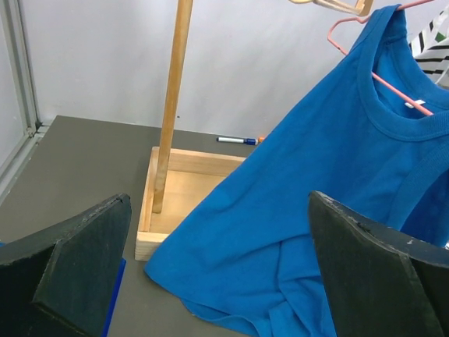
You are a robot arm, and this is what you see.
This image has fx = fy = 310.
Ignoring sideways offset, the blue fabric at 238,262 is ahead of the fingertips along the approach axis by 84 mm.
The side-to-side move that centers the gripper on the blue fabric at 238,262 is 31 mm right.
